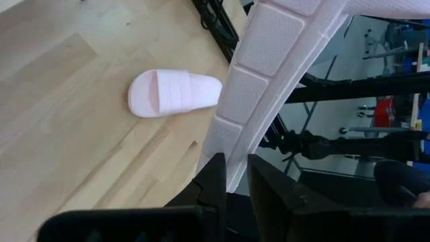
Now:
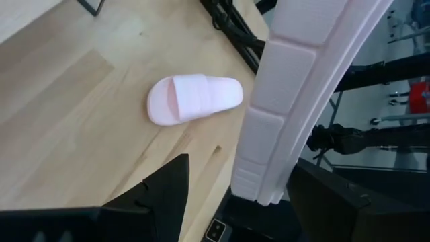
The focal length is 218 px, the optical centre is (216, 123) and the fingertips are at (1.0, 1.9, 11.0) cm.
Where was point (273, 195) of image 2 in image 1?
[230, 185]
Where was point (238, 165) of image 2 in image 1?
[203, 161]
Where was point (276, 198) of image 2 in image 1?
[232, 187]
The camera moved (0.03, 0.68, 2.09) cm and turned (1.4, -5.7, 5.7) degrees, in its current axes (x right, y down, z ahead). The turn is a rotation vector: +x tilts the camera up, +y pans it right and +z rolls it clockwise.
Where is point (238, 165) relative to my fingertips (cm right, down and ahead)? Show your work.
Match in image 1: (203, 161)
Lens distortion: small
Without the rotation = (203, 161) rotated by (-1.4, 5.7, -5.7) degrees = (229, 167)
Shift in x = 229 - 238 = -9 px, too small to triangulate
Depth by eye ≈ 10.2 cm
Right of the camera = (x - centre x) * depth / focal length = (238 - 216) * 10.2 / 218 = 1.0 cm
Down from the camera = (y - centre y) * depth / focal length = (165 - 123) * 10.2 / 218 = 2.0 cm
Offset = (right, down, depth) - fingertips = (1.0, 2.0, 10.2) - (1.0, 1.9, 11.0) = (0.0, 0.1, -0.8) cm
Would closing now pinch that exact spot? yes
